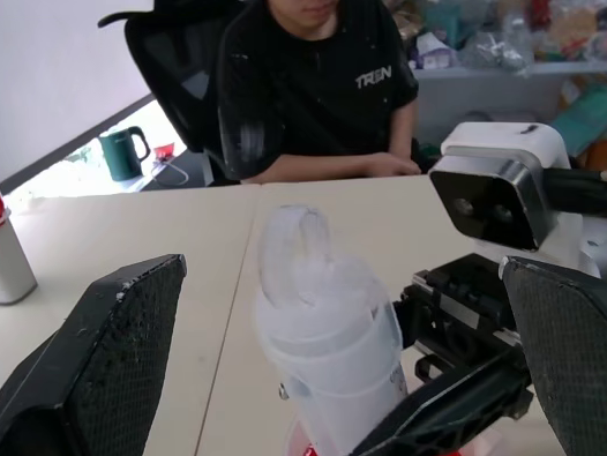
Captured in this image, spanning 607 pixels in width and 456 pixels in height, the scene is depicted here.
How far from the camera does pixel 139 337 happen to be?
0.249 feet

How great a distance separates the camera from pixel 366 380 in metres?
0.145

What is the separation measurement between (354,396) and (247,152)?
791mm

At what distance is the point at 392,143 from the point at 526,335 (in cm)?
95.7

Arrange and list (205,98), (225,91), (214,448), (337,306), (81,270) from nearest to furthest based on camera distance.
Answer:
(337,306)
(214,448)
(81,270)
(225,91)
(205,98)

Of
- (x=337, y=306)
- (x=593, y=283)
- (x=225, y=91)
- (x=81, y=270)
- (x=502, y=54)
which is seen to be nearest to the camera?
(x=593, y=283)

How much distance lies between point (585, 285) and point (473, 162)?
11.1 centimetres

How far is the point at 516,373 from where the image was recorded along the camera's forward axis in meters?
0.167

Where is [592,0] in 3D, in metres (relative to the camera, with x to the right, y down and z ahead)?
(0.841, -0.663, 1.327)

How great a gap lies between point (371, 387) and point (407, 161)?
2.879 ft

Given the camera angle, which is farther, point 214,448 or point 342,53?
point 342,53

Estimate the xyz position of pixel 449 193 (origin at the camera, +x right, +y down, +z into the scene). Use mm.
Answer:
(62, -14, 192)

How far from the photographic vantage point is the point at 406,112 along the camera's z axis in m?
1.001

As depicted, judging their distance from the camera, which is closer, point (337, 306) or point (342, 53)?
point (337, 306)

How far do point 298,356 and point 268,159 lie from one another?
2.604ft

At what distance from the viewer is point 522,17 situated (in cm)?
143.4

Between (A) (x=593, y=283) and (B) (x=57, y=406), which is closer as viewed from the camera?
(B) (x=57, y=406)

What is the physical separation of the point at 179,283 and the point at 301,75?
84.3cm

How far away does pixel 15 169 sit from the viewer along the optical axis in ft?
3.253

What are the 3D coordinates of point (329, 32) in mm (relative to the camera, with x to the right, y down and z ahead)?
(50, -373, 876)

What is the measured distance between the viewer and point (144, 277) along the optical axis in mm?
82

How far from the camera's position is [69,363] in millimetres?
60

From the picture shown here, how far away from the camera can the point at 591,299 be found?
0.236 ft
